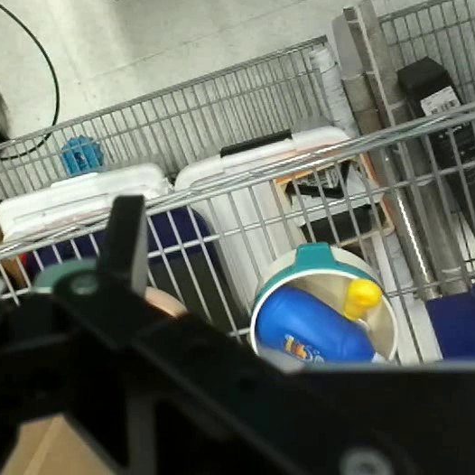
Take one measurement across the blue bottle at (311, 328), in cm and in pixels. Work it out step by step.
Real span ≈ 10.2 cm
Endpoints: (260, 308), (375, 354)
Span in the image = √((375 − 260)² + (354 − 308)²) = 124 px
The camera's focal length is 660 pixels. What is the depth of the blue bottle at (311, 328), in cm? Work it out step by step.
Depth = focal length × real span ÷ span in the image = 660 × 10.2 ÷ 124 = 54.3 cm
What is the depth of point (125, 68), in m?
1.317
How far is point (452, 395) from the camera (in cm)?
8.9
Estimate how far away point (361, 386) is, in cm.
9.1
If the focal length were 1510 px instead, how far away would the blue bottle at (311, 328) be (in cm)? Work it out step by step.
Depth = focal length × real span ÷ span in the image = 1510 × 10.2 ÷ 124 = 124.2 cm
